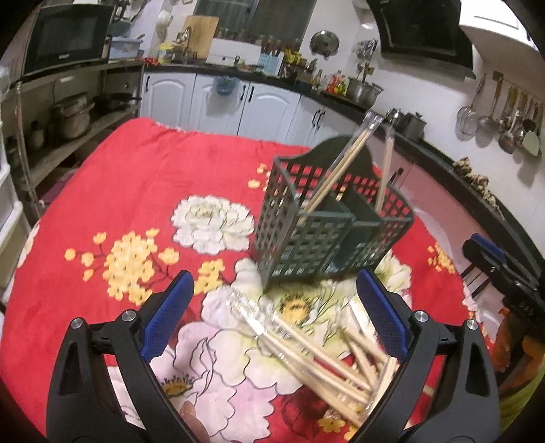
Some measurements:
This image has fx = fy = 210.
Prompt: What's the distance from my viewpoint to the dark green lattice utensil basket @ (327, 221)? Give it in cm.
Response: 17.7

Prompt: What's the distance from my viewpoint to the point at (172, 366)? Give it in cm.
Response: 12.6

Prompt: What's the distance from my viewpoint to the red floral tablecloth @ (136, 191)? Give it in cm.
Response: 26.8

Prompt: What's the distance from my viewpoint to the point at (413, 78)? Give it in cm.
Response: 96.1

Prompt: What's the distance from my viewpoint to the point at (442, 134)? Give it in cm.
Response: 83.5

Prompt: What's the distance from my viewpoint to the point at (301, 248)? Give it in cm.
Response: 19.4

